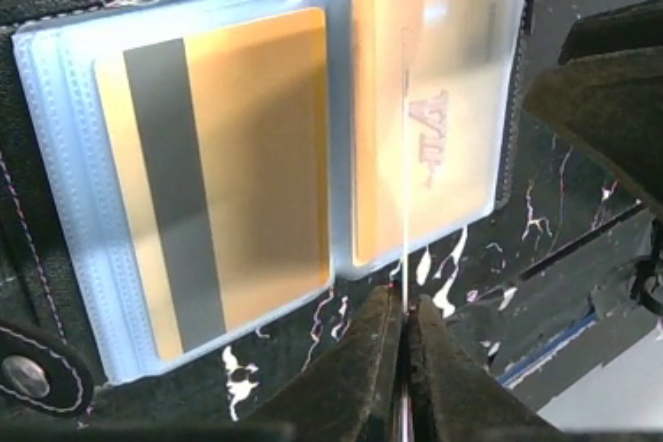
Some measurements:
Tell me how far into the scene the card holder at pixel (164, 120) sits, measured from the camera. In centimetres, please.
14.7cm

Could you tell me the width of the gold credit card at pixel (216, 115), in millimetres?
53mm

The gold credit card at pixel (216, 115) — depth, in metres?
0.155m

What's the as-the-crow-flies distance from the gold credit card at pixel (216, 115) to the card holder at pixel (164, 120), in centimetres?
1.2cm

